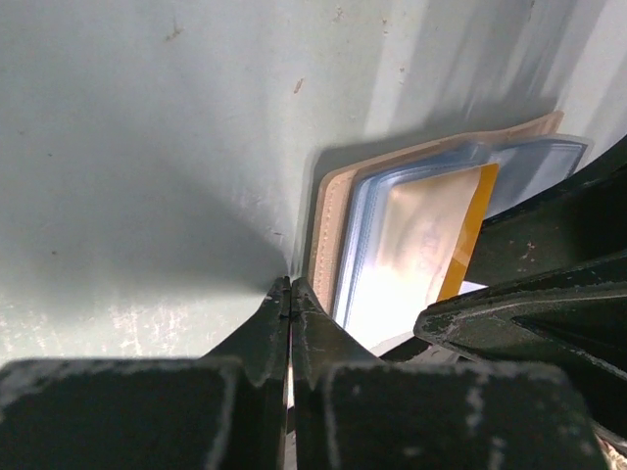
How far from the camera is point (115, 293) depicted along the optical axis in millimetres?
107

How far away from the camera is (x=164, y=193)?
10.1 cm

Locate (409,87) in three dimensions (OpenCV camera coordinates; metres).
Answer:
(0.031, -0.048, 0.139)

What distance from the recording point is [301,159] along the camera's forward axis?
0.125 meters

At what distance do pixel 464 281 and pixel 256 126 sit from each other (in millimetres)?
137

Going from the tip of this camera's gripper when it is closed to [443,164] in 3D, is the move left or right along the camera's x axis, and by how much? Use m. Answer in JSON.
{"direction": "right", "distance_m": 0.056}

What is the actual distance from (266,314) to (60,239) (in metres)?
0.051

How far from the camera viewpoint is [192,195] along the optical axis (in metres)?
0.107

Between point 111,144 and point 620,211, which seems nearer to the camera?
point 111,144

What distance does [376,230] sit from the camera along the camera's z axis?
0.504 ft

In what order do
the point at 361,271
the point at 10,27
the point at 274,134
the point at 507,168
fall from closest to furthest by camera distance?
the point at 10,27, the point at 274,134, the point at 361,271, the point at 507,168

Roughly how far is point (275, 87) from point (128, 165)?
0.134 ft

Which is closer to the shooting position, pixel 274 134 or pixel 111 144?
pixel 111 144

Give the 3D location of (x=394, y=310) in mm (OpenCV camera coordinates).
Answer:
(36, 34, 189)

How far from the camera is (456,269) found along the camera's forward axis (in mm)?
194

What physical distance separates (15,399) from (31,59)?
6.4 cm

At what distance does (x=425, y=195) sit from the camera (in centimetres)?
15.7

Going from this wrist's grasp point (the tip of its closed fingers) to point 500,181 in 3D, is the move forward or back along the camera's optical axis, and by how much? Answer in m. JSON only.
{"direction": "forward", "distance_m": 0.043}

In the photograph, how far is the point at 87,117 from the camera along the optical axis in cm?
8.1

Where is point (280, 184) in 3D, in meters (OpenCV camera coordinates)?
(-0.010, -0.015, 0.124)

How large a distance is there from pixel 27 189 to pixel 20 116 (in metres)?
0.015

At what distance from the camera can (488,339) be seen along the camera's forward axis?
15.5 cm

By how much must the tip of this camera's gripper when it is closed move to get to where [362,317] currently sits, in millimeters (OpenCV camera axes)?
(29, 16, 30)

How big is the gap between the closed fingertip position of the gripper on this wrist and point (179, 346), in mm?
42

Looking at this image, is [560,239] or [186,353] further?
[560,239]

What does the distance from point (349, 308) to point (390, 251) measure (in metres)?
0.029

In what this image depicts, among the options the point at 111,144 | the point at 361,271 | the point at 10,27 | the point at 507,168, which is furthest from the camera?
the point at 507,168
